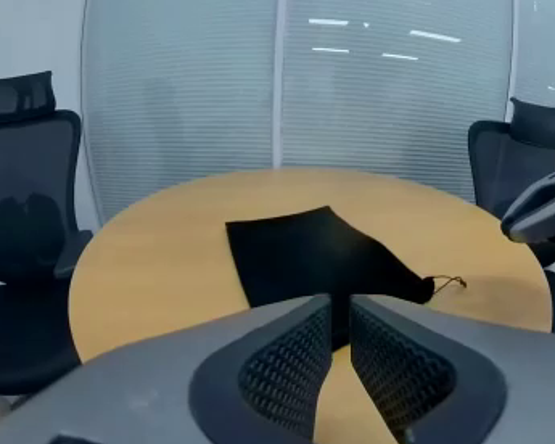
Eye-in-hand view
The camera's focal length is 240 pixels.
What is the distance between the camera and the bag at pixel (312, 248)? Close to 43.5 centimeters.
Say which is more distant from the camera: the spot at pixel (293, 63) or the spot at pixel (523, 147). The spot at pixel (293, 63) is the more distant one.
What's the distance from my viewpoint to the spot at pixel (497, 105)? Around 73.0 centimeters.
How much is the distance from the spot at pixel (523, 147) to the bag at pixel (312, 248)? About 79.8 centimeters, straight-line.
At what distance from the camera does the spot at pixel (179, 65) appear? Its depth is about 93.1 centimeters.
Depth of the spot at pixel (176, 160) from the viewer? Close to 112.9 centimeters.
